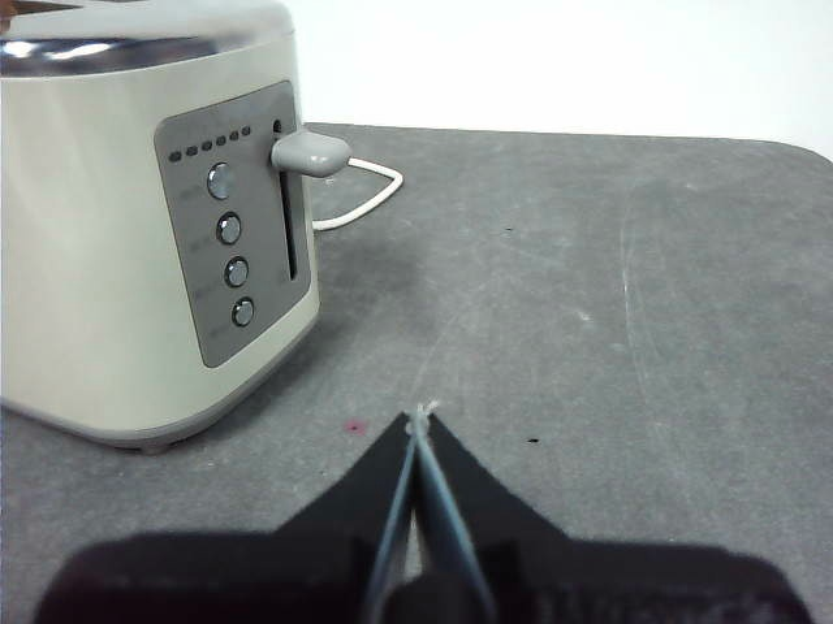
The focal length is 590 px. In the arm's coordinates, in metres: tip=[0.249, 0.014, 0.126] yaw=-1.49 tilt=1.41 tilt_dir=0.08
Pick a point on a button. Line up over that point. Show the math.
Button: pixel (221, 178)
Spot straight below the gripper: below the picture
Offset right in the picture: about -0.084 m
Offset up in the picture: about 0.129 m
Picture right, in the arm's axes = (cos(yaw), sin(yaw)) = (cos(-1.49), sin(-1.49)) = (0.081, -0.997)
Picture up, in the arm's axes = (-sin(yaw), cos(yaw)) = (0.997, 0.081)
Move = offset right * picture right + offset up * picture up = -0.084 * (0.081, -0.997) + 0.129 * (0.997, 0.081) = (0.122, 0.094) m
Target = tip + move = (0.249, 0.014) + (0.122, 0.094) = (0.371, 0.108) m
Length of the move = sqrt(0.122^2 + 0.094^2) = 0.154 m
Lined up already (within 0.02 m)? 0.154 >= 0.02, so no
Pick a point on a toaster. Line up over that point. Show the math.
Toaster: pixel (160, 282)
Spot straight below the gripper: below the picture
Offset right in the picture: about -0.103 m
Offset up in the picture: about 0.101 m
Picture right, in the arm's axes = (cos(yaw), sin(yaw)) = (cos(-1.49), sin(-1.49)) = (0.081, -0.997)
Picture up, in the arm's axes = (-sin(yaw), cos(yaw)) = (0.997, 0.081)
Move = offset right * picture right + offset up * picture up = -0.103 * (0.081, -0.997) + 0.101 * (0.997, 0.081) = (0.092, 0.111) m
Target = tip + move = (0.249, 0.014) + (0.092, 0.111) = (0.341, 0.125) m
Length of the move = sqrt(0.092^2 + 0.111^2) = 0.144 m
Lined up already (within 0.02 m)? 0.144 >= 0.02, so no
